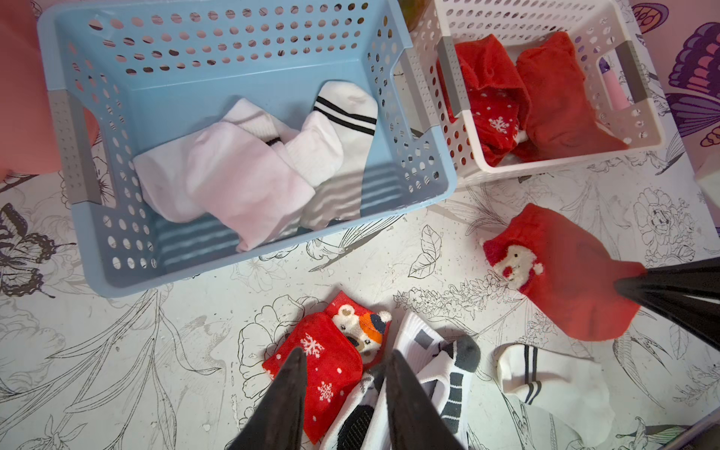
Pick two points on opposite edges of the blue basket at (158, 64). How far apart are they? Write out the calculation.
Real size ≈ 29.2 cm
Edge pixels: (61, 156), (422, 76)
Size in the image = sqrt((422 - 61)^2 + (156 - 76)^2) = 370 px
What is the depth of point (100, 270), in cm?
16.4
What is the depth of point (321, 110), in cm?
30.2
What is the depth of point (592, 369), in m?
0.336
